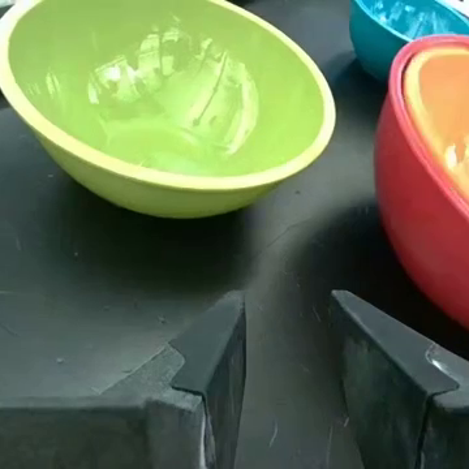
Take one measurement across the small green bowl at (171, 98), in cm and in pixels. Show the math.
Actual span ≈ 17.8 cm
Edges: (14, 108), (334, 108)
Span in the image = 334 - 14 = 320 px
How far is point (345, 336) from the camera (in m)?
0.091
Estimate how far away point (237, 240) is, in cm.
28.3
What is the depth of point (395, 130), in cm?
23.1
